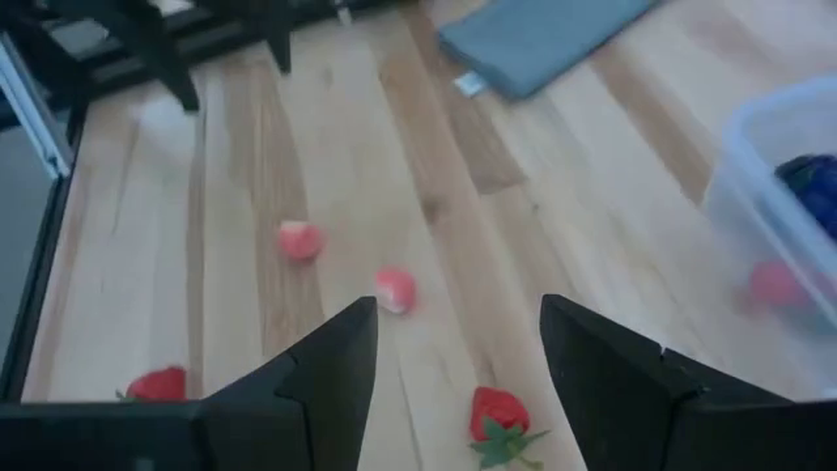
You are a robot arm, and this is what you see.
After a quarter turn to the left, which edge would the purple eggplant @ (x=808, y=177) be closer to, the bottom or top?

Top

If someone looks at this photo as it is, which side, right or left, should they search for the purple eggplant @ (x=808, y=177)?

Right

